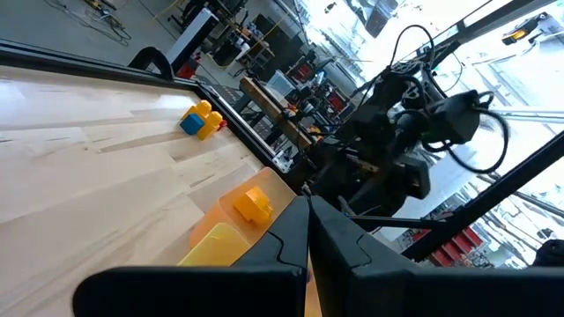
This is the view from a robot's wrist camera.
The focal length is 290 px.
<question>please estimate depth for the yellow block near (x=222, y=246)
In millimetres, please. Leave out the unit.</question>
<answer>300</answer>
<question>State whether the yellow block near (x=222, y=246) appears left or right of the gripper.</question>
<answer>left</answer>
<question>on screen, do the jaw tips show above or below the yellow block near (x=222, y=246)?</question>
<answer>above</answer>
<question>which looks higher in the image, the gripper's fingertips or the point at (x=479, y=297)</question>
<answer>the gripper's fingertips</answer>
